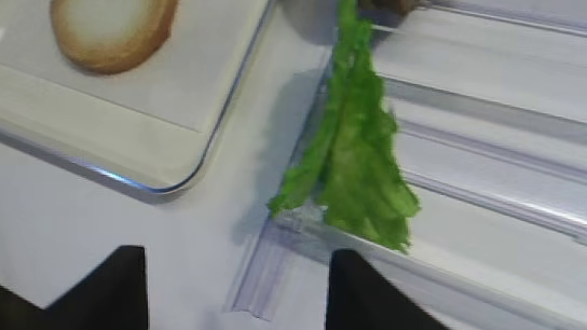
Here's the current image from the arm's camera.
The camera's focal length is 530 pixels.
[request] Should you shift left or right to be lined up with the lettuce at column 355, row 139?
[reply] right
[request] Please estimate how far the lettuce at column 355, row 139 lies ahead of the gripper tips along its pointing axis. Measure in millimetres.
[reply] 116
